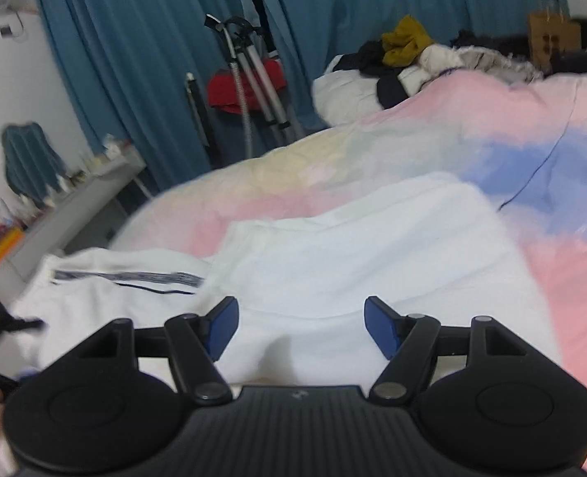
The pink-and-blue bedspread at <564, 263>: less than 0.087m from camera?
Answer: no
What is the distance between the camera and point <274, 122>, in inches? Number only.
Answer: 60.0
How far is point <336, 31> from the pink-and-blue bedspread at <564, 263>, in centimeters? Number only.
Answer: 153.0
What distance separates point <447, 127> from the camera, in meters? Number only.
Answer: 0.409
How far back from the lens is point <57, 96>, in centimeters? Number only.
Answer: 151.4
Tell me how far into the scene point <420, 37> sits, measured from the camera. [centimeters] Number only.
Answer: 94.4
